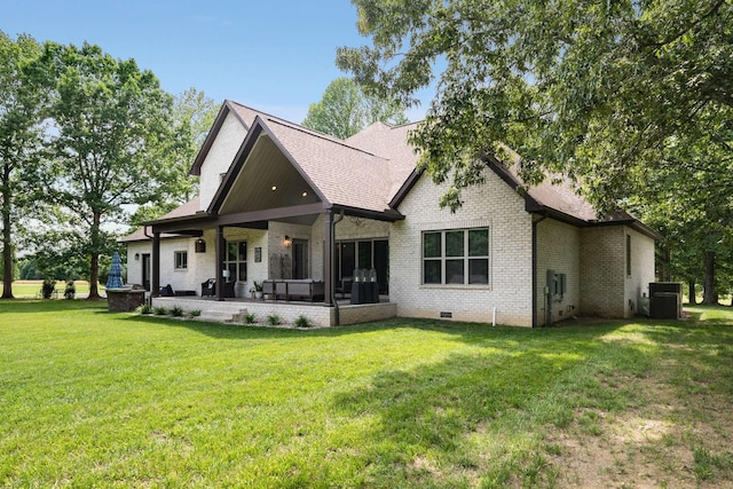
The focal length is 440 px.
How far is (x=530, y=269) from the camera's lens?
1134 centimetres

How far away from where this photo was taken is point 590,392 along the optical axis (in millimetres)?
5422

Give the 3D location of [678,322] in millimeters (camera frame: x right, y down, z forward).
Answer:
(9380, 2341, 13312)

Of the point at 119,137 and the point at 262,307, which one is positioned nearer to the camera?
the point at 262,307

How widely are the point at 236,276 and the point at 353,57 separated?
37.0 feet

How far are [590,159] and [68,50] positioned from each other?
29026 mm

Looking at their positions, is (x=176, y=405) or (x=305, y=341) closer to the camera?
(x=176, y=405)

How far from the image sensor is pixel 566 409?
15.7ft

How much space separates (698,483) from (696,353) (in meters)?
5.90

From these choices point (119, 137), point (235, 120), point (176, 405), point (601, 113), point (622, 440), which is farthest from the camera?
point (119, 137)

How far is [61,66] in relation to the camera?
83.7ft

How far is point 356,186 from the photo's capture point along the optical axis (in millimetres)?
13477

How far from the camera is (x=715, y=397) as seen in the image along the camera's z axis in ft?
17.3

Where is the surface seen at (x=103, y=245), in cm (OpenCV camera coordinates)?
(-1543, 7, 2600)

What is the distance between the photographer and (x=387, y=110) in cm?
3375

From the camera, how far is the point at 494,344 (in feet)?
28.3

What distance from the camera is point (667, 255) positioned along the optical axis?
26109 millimetres

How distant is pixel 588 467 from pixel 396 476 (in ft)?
5.12

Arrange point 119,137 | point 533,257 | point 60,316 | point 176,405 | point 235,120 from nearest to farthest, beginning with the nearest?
point 176,405 < point 533,257 < point 60,316 < point 235,120 < point 119,137

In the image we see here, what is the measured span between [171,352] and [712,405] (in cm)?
807

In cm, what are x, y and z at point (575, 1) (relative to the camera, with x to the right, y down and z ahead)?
(289, -336, 612)

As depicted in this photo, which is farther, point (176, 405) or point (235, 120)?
point (235, 120)

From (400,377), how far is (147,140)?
2773cm
